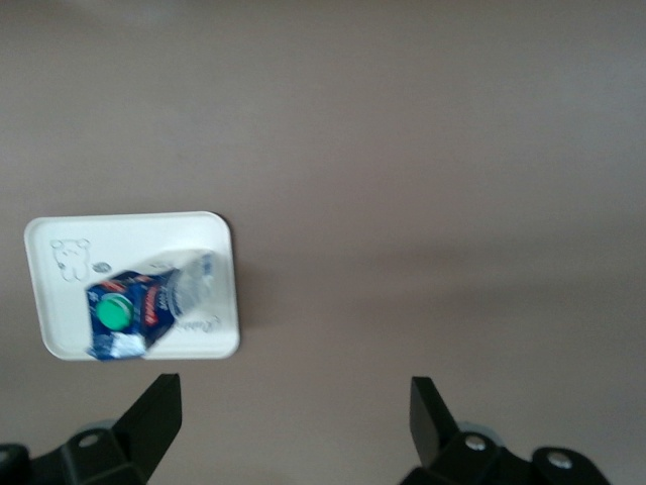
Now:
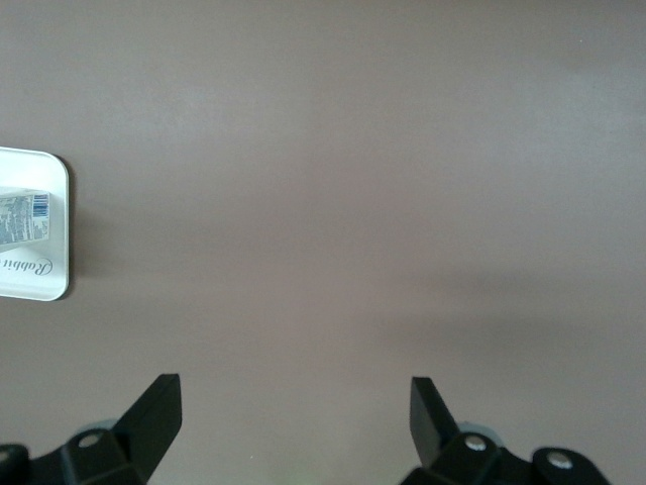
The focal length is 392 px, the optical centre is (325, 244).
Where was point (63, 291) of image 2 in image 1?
[235, 346]
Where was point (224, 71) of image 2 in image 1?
[374, 101]
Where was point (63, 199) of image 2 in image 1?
[226, 254]
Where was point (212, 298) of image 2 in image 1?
[384, 331]
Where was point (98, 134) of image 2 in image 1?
[253, 185]
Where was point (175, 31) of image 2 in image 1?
[319, 71]
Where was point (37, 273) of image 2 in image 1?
[206, 331]
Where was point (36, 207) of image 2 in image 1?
[203, 267]
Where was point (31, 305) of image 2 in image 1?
[203, 363]
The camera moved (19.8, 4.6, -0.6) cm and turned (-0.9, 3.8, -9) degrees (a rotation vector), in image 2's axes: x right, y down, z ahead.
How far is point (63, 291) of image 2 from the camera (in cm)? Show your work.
Same point in image 1: (235, 346)
Lens distortion: small
Without the rotation = (235, 346) rotated by (0.9, -3.8, 9) degrees = (193, 324)
Disparity in x = 193 − 63 = 130 px
Pixels from centre = 193 − 325 = -132 px
Depth = (focal length × move right − pixels from centre × move ahead) ÷ disparity = (392 × 19.8 − (-132) × (-0.6)) ÷ 130 = (7761.6 − 79.2) ÷ 130 = 7682.4 ÷ 130 = 59.1 cm
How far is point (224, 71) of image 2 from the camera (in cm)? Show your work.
Same point in image 1: (374, 101)
Lens distortion: small
Without the rotation = (374, 101) rotated by (0.9, -3.8, 9) degrees = (370, 103)
Disparity in x = 370 − 224 = 146 px
Pixels from centre = 370 − 325 = 45 px
Depth = (focal length × move right − pixels from centre × move ahead) ÷ disparity = (392 × 19.8 − 45 × (-0.6)) ÷ 146 = (7761.6 − (-27)) ÷ 146 = 7788.6 ÷ 146 = 53.3 cm
